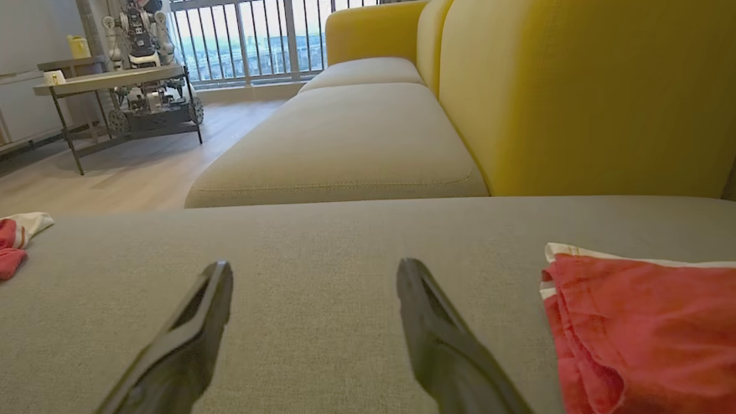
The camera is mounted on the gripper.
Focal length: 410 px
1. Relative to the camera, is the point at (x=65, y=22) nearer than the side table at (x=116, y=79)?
nope
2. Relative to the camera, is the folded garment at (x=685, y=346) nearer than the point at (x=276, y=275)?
yep
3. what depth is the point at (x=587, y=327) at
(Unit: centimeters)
25.1 centimeters
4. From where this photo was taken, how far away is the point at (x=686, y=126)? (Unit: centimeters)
62.3 centimeters
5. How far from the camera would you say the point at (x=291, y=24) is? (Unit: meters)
3.932 meters
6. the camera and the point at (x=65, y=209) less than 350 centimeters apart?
yep
